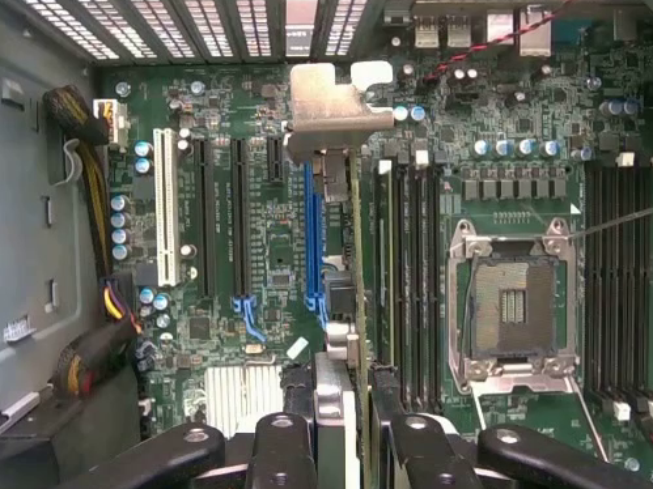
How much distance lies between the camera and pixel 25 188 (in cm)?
20.9

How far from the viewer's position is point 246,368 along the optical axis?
291 mm

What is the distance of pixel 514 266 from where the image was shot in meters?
0.302

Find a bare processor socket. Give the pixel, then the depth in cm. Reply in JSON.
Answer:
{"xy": [507, 303], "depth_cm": 30.3}

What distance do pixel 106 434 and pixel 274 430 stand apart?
158 millimetres

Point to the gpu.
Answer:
[335, 360]

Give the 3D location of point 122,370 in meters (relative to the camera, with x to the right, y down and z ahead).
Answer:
(-0.102, 0.063, 0.254)

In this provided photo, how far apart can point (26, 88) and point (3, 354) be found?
0.110 m

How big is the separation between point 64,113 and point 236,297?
12.7 centimetres

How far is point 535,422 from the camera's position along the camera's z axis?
0.311 metres

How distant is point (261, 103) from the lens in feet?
0.942

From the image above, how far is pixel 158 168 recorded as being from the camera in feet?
0.899

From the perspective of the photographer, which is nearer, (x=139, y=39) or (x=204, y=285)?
(x=139, y=39)

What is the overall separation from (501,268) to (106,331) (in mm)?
214

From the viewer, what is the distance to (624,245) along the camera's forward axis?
0.993ft

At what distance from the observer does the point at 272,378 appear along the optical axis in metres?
0.295

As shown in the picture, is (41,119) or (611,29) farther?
(611,29)

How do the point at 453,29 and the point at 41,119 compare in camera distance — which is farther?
the point at 453,29

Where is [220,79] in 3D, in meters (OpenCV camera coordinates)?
(-0.060, -0.093, 0.285)
